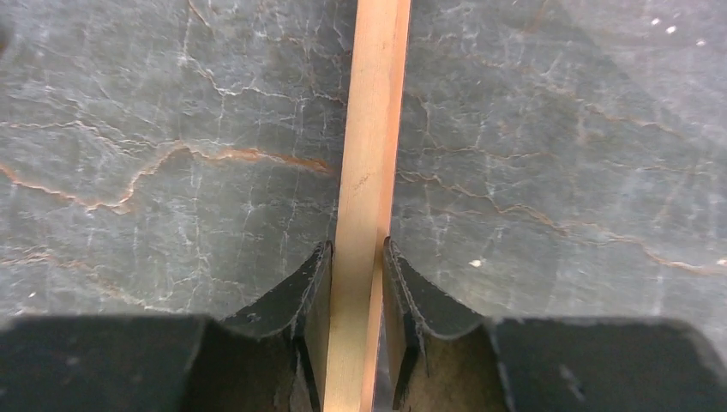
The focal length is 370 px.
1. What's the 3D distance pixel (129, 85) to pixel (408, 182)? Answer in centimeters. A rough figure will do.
around 14 cm
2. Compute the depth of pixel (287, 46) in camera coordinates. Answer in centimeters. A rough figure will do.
around 17 cm
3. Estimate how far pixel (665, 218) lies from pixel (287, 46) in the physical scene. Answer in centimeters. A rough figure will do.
around 19 cm
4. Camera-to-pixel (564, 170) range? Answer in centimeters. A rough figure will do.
around 16 cm
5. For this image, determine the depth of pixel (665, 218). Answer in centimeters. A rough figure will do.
around 16 cm
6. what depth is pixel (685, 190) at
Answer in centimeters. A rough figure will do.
around 16 cm
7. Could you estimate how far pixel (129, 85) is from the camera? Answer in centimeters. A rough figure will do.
around 18 cm
